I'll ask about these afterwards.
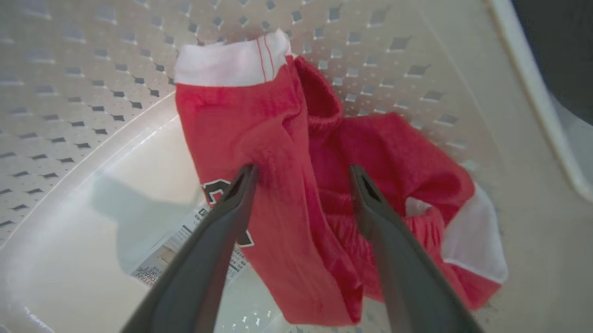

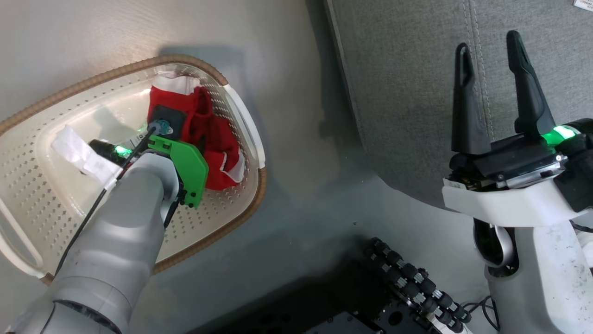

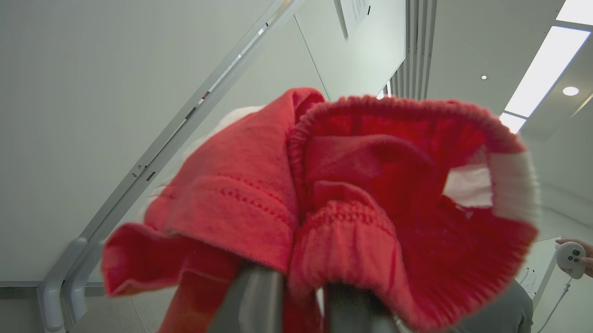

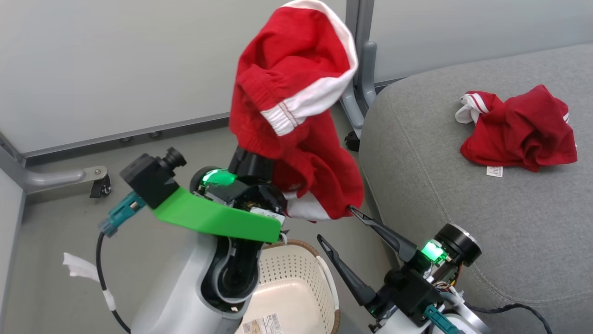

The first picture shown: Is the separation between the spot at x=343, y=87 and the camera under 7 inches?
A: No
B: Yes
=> B
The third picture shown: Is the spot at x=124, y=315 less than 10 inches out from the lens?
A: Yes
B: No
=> B
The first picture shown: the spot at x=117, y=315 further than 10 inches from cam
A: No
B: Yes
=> A
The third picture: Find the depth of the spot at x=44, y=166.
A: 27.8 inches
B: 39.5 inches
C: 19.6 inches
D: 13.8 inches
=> C
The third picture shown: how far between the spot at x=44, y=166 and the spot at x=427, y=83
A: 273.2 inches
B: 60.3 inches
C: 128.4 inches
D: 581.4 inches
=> C
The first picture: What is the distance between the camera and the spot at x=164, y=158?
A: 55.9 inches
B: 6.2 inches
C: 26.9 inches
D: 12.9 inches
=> B
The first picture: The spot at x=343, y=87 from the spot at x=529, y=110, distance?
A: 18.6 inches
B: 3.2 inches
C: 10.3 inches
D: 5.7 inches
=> B
